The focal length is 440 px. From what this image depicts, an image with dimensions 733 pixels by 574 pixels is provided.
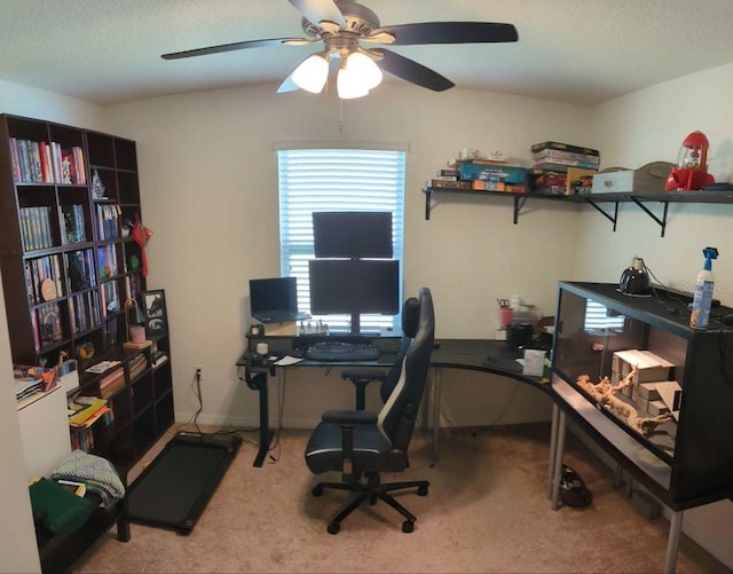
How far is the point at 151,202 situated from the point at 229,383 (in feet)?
4.77

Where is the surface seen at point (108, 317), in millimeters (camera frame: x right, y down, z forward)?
(-1661, 199, 2818)

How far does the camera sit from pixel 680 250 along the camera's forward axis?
2291mm

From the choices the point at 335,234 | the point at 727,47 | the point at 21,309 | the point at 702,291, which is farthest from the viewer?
the point at 335,234

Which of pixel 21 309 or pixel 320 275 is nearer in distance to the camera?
pixel 21 309

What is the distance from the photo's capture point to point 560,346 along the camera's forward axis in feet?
8.33

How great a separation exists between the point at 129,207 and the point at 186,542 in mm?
2178

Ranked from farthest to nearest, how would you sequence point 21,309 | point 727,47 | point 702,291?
point 21,309
point 727,47
point 702,291

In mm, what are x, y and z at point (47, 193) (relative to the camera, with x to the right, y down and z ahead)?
(-1729, -509, 2375)

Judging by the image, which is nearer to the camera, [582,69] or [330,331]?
[582,69]

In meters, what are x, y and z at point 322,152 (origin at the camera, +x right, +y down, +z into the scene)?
(-0.31, -0.96, 3.13)

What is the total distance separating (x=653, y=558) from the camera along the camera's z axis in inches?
84.4

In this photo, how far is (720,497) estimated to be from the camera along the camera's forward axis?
1.67 metres

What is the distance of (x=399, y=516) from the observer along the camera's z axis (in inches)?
96.0

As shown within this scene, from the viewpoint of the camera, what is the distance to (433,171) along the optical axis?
123 inches

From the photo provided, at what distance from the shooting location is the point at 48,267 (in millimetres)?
2336

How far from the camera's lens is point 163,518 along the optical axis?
2350 millimetres

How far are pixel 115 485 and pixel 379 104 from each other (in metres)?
2.72

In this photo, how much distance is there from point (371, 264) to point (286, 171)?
0.94 m

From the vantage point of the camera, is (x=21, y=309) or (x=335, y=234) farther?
(x=335, y=234)

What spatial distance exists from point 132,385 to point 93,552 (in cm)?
105

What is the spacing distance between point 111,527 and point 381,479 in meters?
1.50

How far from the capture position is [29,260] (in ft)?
7.26
